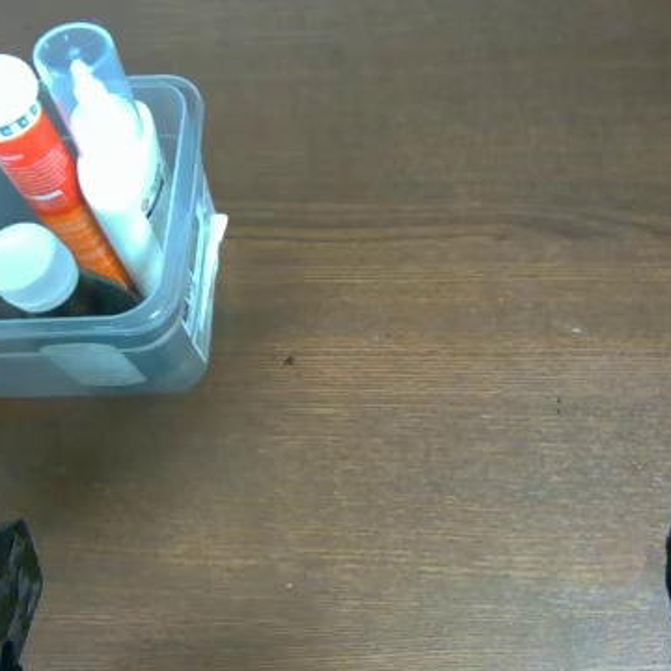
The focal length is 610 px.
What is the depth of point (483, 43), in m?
0.42
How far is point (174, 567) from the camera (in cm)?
28.7
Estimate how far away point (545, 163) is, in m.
0.38
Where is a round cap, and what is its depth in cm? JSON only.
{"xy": [28, 267], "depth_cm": 22.4}
